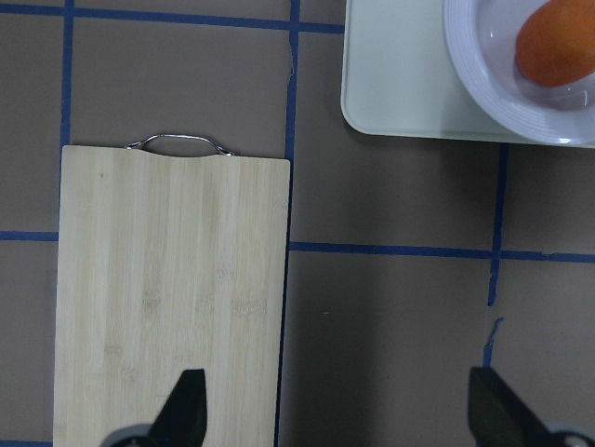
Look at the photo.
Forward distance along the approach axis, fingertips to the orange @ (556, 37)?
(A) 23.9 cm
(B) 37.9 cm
(A)
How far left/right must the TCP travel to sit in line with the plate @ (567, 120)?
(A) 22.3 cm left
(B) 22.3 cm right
(B)
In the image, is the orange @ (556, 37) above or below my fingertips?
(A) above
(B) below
(A)
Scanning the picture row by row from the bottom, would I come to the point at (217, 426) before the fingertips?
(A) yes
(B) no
(A)
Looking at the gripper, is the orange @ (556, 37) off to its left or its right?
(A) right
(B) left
(A)
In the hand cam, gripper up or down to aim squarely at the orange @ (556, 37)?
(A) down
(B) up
(B)
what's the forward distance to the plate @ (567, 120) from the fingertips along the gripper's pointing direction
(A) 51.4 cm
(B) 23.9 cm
(B)
